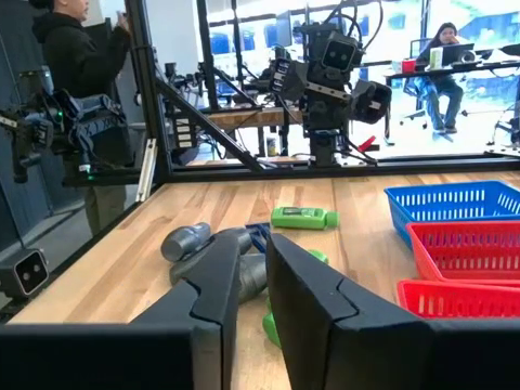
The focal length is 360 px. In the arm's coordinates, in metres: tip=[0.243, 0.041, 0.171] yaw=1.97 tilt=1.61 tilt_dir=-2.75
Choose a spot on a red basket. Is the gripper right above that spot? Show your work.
Red basket: pixel (498, 254)
Going straight down, the gripper lands: below the picture
Gap right in the picture ~ 0.264 m
Gap up in the picture ~ 0.245 m
Picture right, in the arm's axes = (cos(yaw), sin(yaw)) = (cos(1.97), sin(1.97)) = (-0.389, 0.921)
Picture up, in the arm's axes = (-sin(yaw), cos(yaw)) = (-0.921, -0.389)
Move = gap right * picture right + gap up * picture up = 0.264 * (-0.389, 0.921) + 0.245 * (-0.921, -0.389) = (-0.328, 0.148) m
Goal = tip + move = (0.243, 0.041) + (-0.328, 0.148) = (-0.085, 0.189) m
Length of the move = sqrt((-0.328)**2 + 0.148**2) = 0.360 m
Lined up (within 0.02 m)? 0.360 >= 0.02, so no
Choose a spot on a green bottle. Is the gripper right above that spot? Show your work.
Green bottle: pixel (288, 217)
Going straight down, the gripper lands: below the picture
Gap right in the picture ~ 0.059 m
Gap up in the picture ~ 0.395 m
Picture right, in the arm's axes = (cos(yaw), sin(yaw)) = (cos(1.97), sin(1.97)) = (-0.389, 0.921)
Picture up, in the arm's axes = (-sin(yaw), cos(yaw)) = (-0.921, -0.389)
Move = gap right * picture right + gap up * picture up = 0.059 * (-0.389, 0.921) + 0.395 * (-0.921, -0.389) = (-0.387, -0.099) m
Goal = tip + move = (0.243, 0.041) + (-0.387, -0.099) = (-0.144, -0.058) m
Length of the move = sqrt((-0.387)**2 + (-0.099)**2) = 0.399 m
Lined up (within 0.02 m)? 0.399 >= 0.02, so no
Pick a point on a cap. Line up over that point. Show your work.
Cap: pixel (332, 216)
Going straight down, the gripper lands: below the picture
Gap right in the picture ~ 0.122 m
Gap up in the picture ~ 0.389 m
Picture right, in the arm's axes = (cos(yaw), sin(yaw)) = (cos(1.97), sin(1.97)) = (-0.389, 0.921)
Picture up, in the arm's axes = (-sin(yaw), cos(yaw)) = (-0.921, -0.389)
Move = gap right * picture right + gap up * picture up = 0.122 * (-0.389, 0.921) + 0.389 * (-0.921, -0.389) = (-0.406, -0.039) m
Goal = tip + move = (0.243, 0.041) + (-0.406, -0.039) = (-0.163, 0.002) m
Length of the move = sqrt((-0.406)**2 + (-0.039)**2) = 0.408 m
Lined up before the move (within 0.02 m)? 0.408 >= 0.02, so no
